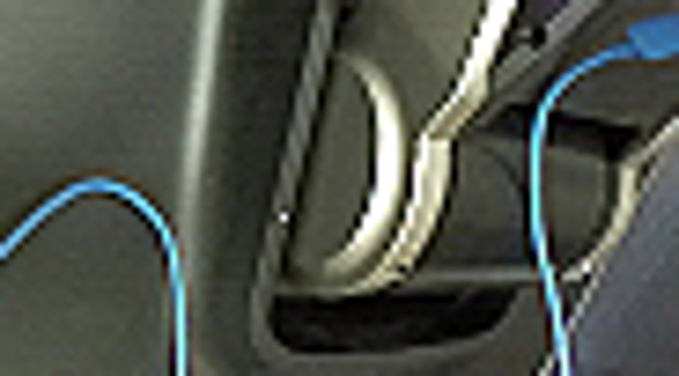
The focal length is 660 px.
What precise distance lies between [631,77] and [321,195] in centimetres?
14.1

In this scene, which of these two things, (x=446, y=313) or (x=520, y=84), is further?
(x=446, y=313)

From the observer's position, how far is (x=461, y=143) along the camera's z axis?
0.916ft

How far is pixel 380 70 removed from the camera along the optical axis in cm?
28.1

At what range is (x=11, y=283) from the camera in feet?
0.856

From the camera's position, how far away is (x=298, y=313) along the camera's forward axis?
37.4cm

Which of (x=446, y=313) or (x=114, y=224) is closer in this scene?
(x=114, y=224)

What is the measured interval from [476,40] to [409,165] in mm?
54

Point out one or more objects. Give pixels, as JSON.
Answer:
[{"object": "blue cable", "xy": [18, 232]}]

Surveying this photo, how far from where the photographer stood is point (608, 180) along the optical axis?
1.163 feet

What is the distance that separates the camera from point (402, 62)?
275mm

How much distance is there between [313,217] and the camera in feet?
0.982

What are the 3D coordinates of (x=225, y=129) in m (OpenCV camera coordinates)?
(-0.053, -0.027, 0.304)

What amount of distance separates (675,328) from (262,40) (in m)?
1.472

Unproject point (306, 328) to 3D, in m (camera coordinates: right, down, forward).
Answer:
(-0.019, 0.077, 0.363)

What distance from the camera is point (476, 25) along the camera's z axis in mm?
255

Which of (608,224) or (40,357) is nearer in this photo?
(40,357)

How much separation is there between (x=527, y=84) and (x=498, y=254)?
0.295 ft
